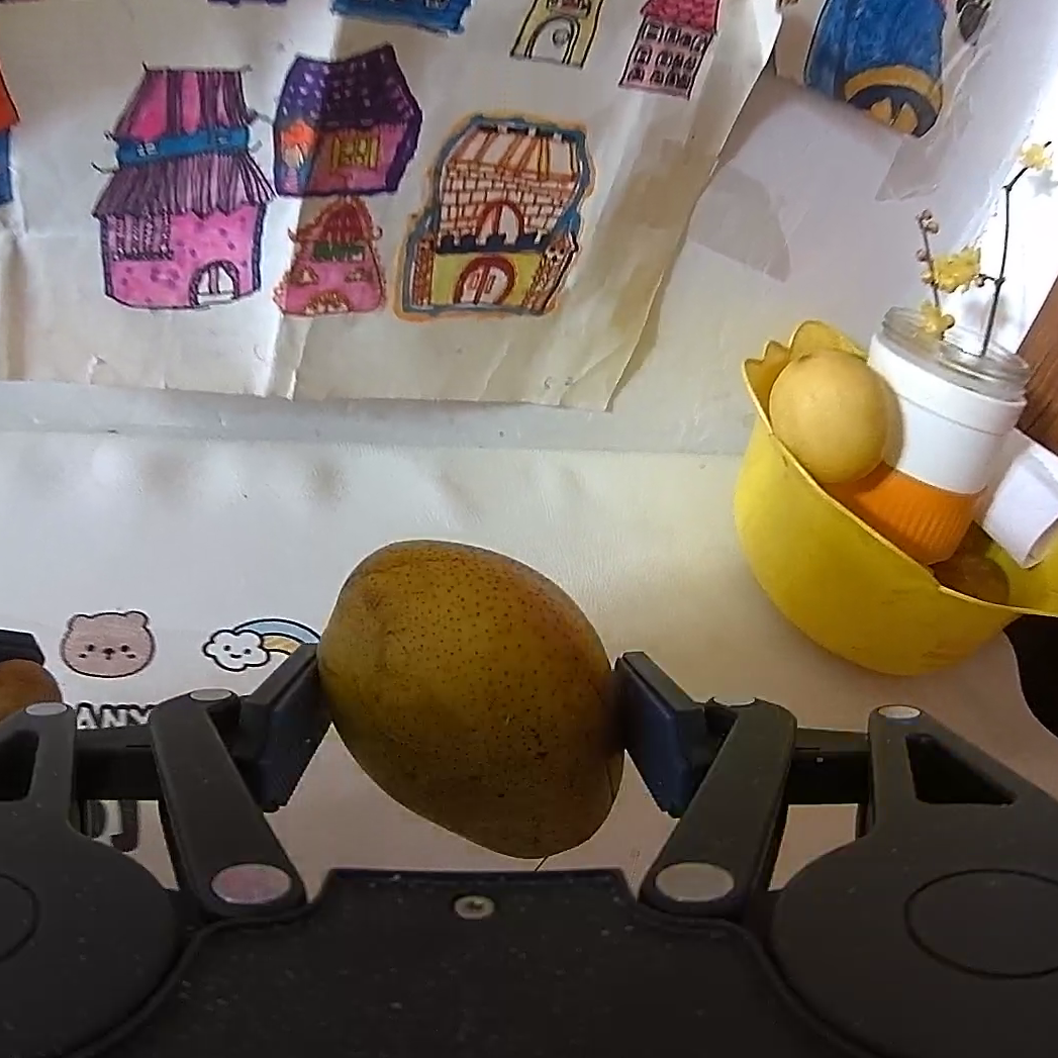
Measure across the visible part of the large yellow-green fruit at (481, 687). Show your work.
Real size: about 4.6 cm
Edge pixels: (422, 817), (534, 571)
Size in the image = sqrt((534 - 422)^2 + (817 - 571)^2) = 270 px
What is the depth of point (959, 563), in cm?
34.3
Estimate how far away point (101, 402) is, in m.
0.346
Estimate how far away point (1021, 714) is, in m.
0.346
